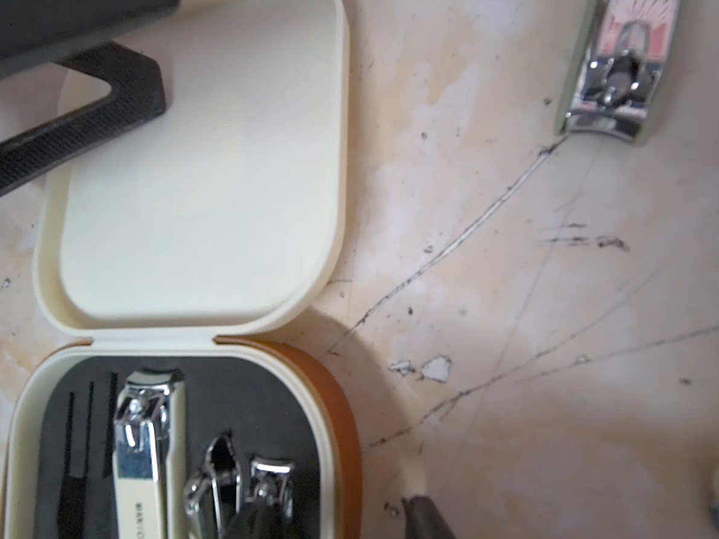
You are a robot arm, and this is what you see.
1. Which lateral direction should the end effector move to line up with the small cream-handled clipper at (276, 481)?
Left
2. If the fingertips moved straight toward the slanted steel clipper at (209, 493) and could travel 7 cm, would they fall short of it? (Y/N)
N
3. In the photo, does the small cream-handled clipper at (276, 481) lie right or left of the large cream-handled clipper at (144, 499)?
Right
